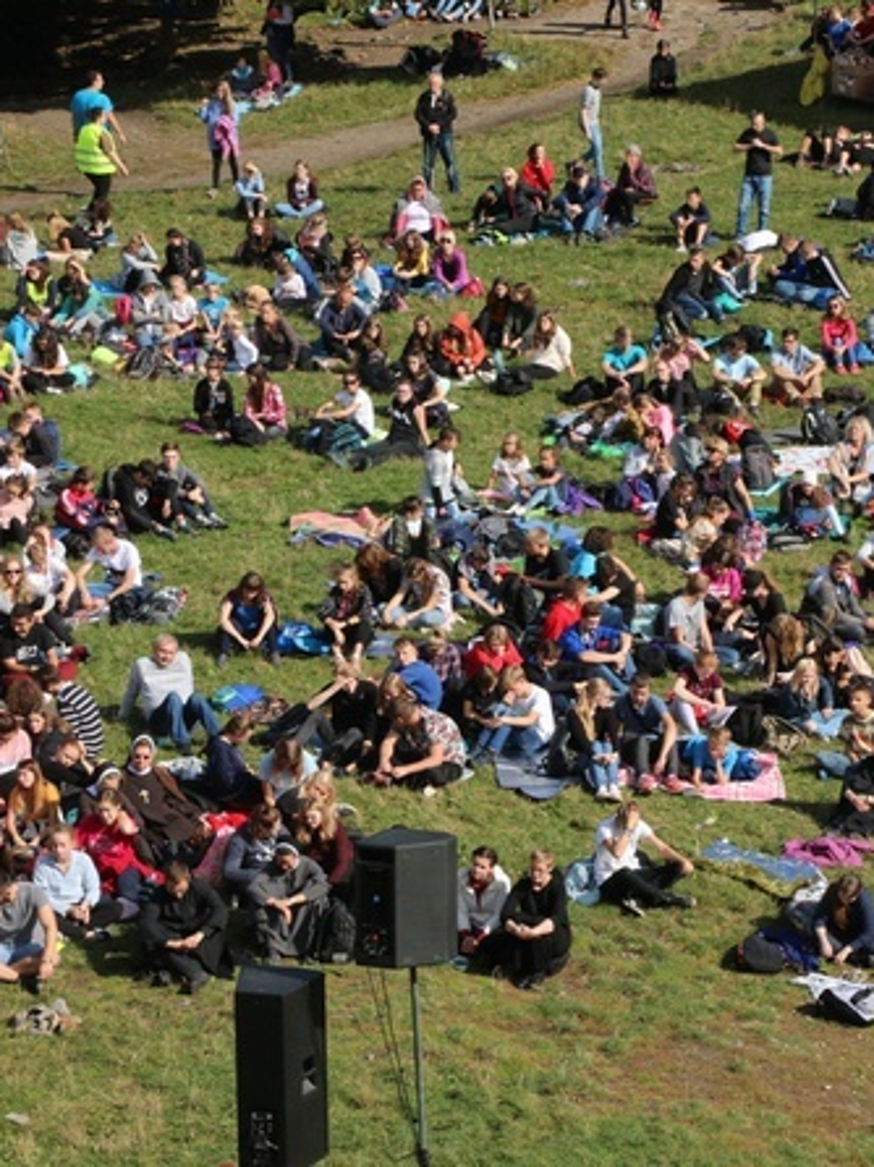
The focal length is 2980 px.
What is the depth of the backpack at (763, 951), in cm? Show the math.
Endpoints: (732, 955), (786, 955)
True size ≈ 34.3 cm
Size in pixels = 786 - 732 = 54 px
Depth = focal length · true size / size in pixels = 2980 · 34.3 / 54 = 1892.9 cm
